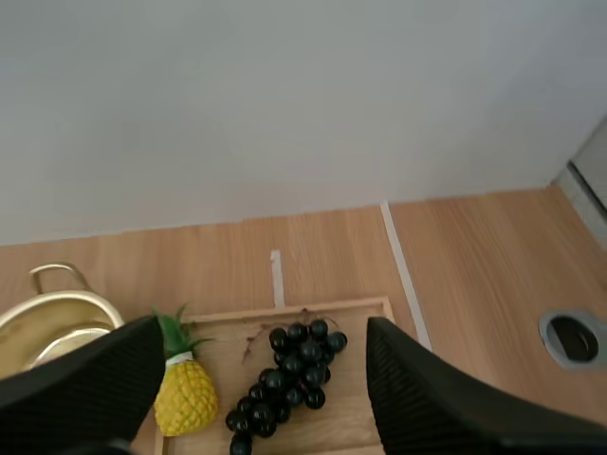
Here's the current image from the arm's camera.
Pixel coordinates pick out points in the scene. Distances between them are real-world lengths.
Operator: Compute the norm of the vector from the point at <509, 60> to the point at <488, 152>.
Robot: 13.4 cm
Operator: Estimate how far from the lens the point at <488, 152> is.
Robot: 47.2 cm
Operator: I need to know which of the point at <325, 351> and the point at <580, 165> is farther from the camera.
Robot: the point at <580, 165>
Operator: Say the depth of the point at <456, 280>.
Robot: 46.9 cm
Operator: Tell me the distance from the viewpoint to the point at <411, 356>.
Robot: 8.4 cm
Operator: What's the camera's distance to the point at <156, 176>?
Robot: 44.0 cm
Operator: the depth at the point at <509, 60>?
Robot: 36.1 cm
